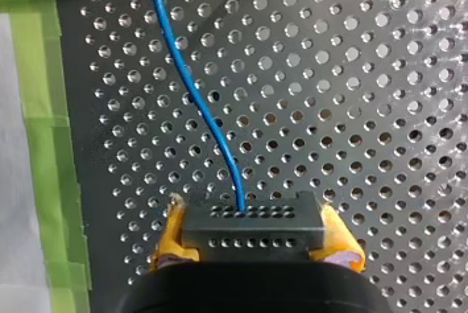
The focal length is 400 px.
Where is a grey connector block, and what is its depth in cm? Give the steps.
Location: (272, 233)
Opposite edges: (181, 231), (322, 224)
Size in the image = sqrt((322 - 181)^2 + (231 - 224)^2) = 141 px
True size: about 4.3 cm
Depth = focal length * true size / size in the image = 400 * 4.3 / 141 = 12.2 cm
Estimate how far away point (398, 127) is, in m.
0.281
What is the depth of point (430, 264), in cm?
30.0
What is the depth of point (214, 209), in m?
0.131
